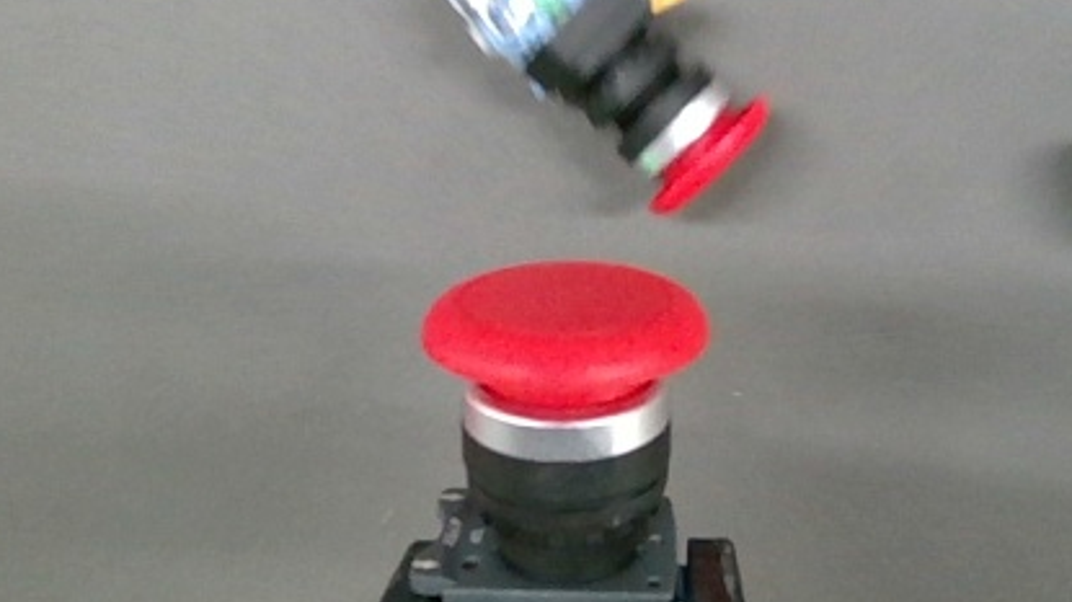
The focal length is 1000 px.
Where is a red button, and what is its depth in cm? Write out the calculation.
Position in the image: (561, 334)
Endpoints: (422, 337), (706, 337)
Apparent span = 706 - 422 = 284 px
Actual span ≈ 4.0 cm
Distance from the camera = focal length · actual span / apparent span = 1000 · 4.0 / 284 = 14.1 cm
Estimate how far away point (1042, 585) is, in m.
0.296
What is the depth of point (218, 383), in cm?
28.2
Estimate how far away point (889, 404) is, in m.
0.282
